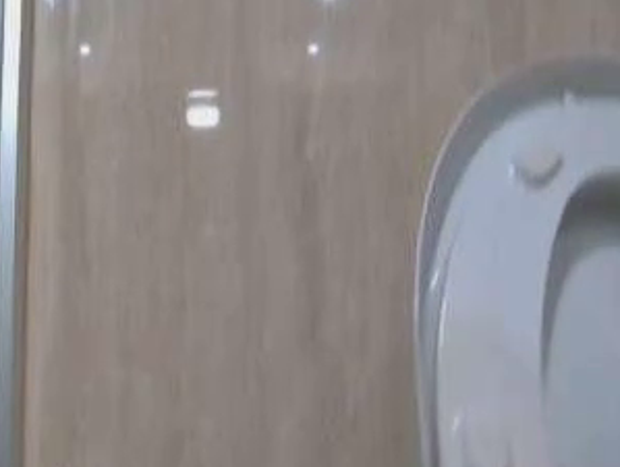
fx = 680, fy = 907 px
Of the two, the surface at (527, 372) and the surface at (345, 339), the farther is the surface at (345, 339).
Of the two, the surface at (368, 111) and the surface at (71, 405), the farther is the surface at (368, 111).
The surface at (171, 277) is at a depth of 79 centimeters.
The actual distance between the surface at (272, 376) and the surface at (527, 372) is close to 33 centimeters.
The camera's distance to the surface at (243, 17) comes out to 89 centimeters.
In this image, the depth of the surface at (272, 376) is roughly 78 centimeters.
The actual distance between the surface at (243, 17) and the surface at (368, 111) is close to 18 centimeters.
